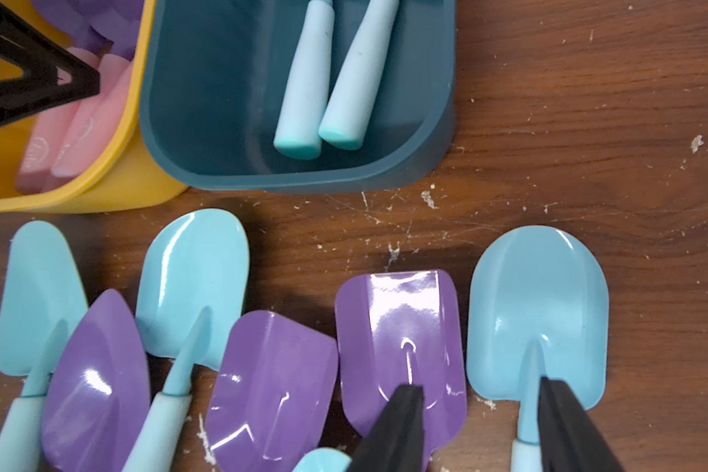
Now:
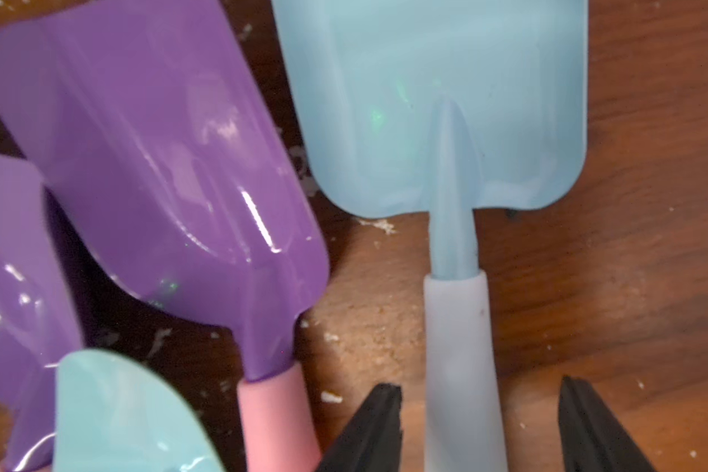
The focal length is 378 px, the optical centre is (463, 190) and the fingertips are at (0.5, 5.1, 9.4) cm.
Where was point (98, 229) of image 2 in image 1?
[353, 382]
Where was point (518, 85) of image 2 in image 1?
[571, 343]
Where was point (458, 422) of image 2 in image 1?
out of view
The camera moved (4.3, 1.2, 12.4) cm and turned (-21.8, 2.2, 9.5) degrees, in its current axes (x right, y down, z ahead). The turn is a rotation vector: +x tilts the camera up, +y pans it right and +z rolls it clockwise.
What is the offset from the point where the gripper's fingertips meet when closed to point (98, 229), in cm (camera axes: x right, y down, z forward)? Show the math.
Match in image 1: (353, 382)
Lens distortion: small
Without the rotation = (353, 382) rotated by (21.8, -2.2, -9.5) degrees = (369, 240)
Shift in x = 369 - 98 = 271 px
Pixels from centre = 369 - 463 = -94 px
Depth = (focal length · move right - pixels from centre · move ahead) / shift = (378 · 4.3 - (-94) · 12.4) / 271 = (1625.4 - (-1165.6)) / 271 = 2791 / 271 = 10.3 cm
Right of the camera = (x - centre x) · depth / focal length = (98 - 463) · 10.3 / 378 = -9.9 cm
Down from the camera = (y - centre y) · depth / focal length = (229 - 190) · 10.3 / 378 = 1.1 cm
From the fingertips = (right, down, depth) - fingertips = (-9.9, 1.1, 10.3) - (0.5, 5.1, 9.4) = (-10.4, -4.0, 0.9) cm
If I closed now, would that point be between the fingertips? no
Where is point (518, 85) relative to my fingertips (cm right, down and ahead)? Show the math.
Match in image 1: (571, 343)
Lens distortion: small, but non-square pixels can throw off triangulation
Depth by eye ≈ 10.2 cm
Right of the camera ≈ 1.5 cm
Down from the camera ≈ -2.6 cm
From the fingertips = (right, down, depth) - fingertips = (1.5, -2.6, 10.2) - (0.5, 5.1, 9.4) = (1.0, -7.7, 0.8) cm
If I closed now, would that point be between the fingertips? no
